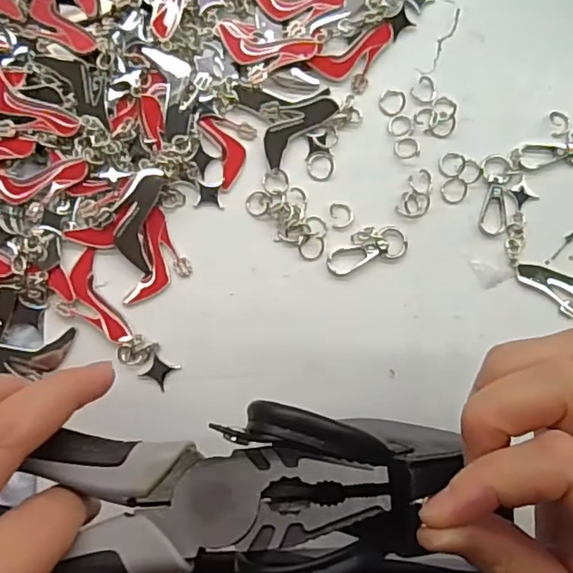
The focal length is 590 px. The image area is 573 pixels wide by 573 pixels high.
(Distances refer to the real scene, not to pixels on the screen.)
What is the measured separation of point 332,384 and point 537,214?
0.13 m

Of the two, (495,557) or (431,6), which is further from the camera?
(431,6)

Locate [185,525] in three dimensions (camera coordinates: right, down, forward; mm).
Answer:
(-29, 70, 172)

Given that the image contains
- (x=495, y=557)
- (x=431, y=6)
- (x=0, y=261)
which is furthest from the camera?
(x=431, y=6)

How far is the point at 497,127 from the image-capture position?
0.966 ft

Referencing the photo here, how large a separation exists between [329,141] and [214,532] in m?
0.19

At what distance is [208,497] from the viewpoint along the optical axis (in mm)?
176

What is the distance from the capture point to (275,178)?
0.29m

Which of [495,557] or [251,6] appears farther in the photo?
[251,6]

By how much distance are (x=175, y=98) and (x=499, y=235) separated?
0.17 m

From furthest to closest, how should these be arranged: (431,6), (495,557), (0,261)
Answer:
(431,6)
(0,261)
(495,557)

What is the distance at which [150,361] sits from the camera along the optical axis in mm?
275

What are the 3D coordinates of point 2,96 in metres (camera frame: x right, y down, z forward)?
(-0.126, -0.084, 0.273)

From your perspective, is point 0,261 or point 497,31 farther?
point 497,31

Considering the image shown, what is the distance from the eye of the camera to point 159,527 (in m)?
0.17

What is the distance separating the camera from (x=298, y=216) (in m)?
0.28

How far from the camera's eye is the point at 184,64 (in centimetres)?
28.4

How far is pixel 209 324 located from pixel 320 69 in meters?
0.14

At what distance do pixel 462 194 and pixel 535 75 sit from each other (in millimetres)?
75

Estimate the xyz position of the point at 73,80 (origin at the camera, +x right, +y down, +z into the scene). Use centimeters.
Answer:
(-9.7, -9.4, 27.8)

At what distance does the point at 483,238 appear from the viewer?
289 mm

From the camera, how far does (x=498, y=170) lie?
0.956ft

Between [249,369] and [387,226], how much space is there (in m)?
0.10
